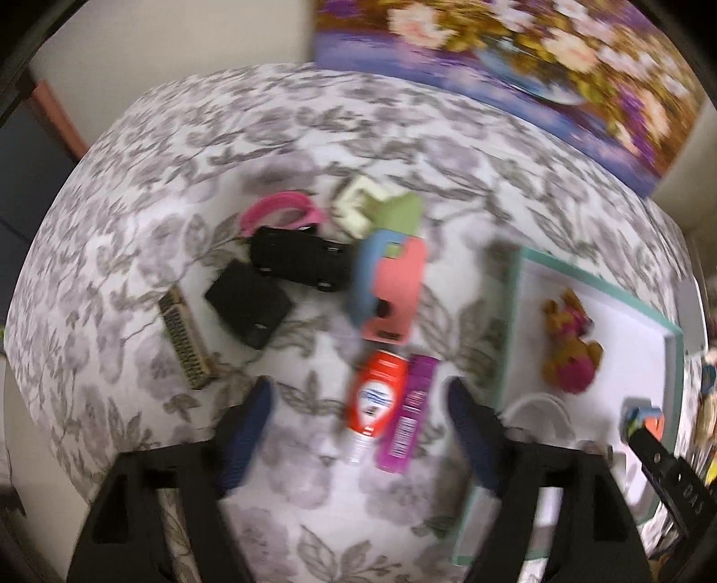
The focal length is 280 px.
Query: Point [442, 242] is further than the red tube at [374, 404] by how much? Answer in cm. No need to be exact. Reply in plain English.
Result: Looks like 5 centimetres.
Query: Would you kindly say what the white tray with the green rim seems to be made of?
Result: It looks like plastic.
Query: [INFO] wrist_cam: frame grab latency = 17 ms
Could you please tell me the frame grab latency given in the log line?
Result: 17 ms
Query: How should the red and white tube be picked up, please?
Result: Grip it gently around the middle so that its contents aren't squeezed out.
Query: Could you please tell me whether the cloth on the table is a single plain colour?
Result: No, it's patterned.
